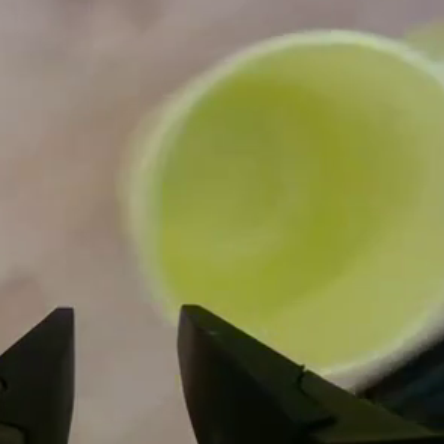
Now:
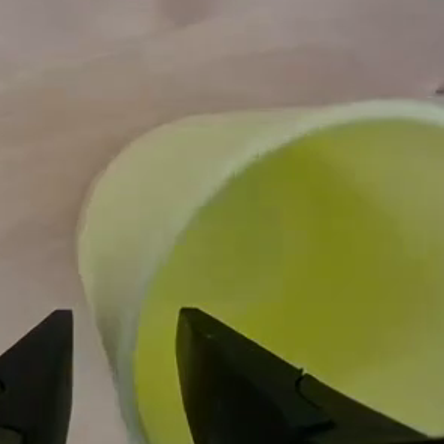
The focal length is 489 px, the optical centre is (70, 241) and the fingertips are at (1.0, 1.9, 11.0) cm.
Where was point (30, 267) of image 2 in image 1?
[99, 260]
